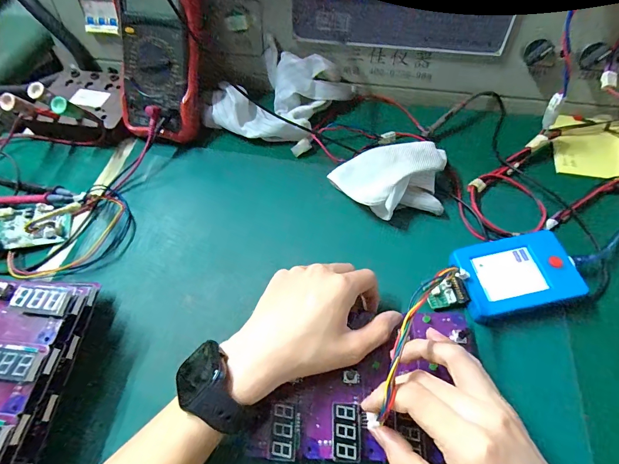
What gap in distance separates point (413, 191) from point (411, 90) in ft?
0.569

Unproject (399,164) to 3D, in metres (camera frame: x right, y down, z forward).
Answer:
(0.095, -0.071, 0.366)

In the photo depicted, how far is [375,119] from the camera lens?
48.3 cm

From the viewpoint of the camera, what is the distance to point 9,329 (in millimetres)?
271

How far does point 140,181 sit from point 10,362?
23.9 cm

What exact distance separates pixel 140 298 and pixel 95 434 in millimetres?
122

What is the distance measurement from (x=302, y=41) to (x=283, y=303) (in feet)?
1.159

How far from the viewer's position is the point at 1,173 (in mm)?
450

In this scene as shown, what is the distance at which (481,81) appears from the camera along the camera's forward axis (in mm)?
441

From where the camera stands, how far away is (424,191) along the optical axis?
15.08 inches

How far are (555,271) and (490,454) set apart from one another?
0.204 meters

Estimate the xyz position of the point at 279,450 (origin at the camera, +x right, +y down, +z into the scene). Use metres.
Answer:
(-0.022, 0.161, 0.256)

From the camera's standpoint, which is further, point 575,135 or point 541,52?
point 575,135

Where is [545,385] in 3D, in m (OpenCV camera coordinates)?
(0.204, 0.132, 0.298)

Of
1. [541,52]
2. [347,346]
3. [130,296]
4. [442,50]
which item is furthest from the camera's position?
[442,50]

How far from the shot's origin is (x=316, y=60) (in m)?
0.434

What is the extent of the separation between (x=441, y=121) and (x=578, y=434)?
351mm

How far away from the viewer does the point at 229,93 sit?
45.2 centimetres

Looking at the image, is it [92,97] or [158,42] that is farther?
[92,97]

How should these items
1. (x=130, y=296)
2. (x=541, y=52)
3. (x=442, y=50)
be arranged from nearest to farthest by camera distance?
(x=130, y=296), (x=541, y=52), (x=442, y=50)

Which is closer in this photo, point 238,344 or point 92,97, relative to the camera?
point 238,344

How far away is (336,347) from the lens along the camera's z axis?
0.854 feet

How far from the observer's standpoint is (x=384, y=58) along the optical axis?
452mm
